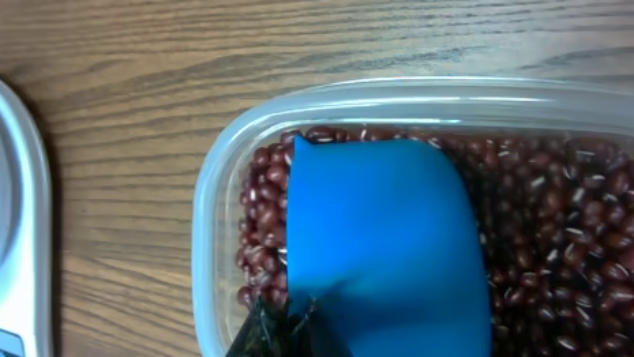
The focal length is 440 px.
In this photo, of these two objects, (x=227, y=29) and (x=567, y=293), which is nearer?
(x=567, y=293)

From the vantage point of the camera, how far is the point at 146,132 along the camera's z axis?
0.801 ft

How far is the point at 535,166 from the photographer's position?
141 millimetres

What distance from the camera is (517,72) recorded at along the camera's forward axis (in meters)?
0.179

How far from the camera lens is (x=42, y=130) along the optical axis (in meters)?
0.272

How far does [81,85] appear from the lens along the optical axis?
25.8 centimetres

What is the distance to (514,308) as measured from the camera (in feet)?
0.471

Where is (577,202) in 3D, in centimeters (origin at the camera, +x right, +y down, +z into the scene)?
(7.9, 0.7, 13.8)

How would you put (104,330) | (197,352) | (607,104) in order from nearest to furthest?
(607,104) < (197,352) < (104,330)

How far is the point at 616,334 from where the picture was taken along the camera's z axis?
13.7 cm

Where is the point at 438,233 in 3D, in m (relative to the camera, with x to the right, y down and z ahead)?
(0.030, 0.014, 0.113)

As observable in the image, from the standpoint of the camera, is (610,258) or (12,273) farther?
(12,273)

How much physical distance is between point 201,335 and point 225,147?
0.219ft

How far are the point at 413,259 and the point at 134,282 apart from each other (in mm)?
202

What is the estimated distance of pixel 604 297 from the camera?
138 mm

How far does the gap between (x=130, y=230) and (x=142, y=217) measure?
0.042 ft

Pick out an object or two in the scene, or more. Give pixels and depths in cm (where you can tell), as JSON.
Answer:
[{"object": "scoop", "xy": [393, 260], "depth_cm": 10.7}, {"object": "beans", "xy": [577, 260], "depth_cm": 13.9}, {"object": "clear tub", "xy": [441, 94]}]

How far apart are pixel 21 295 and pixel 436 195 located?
26.0 centimetres
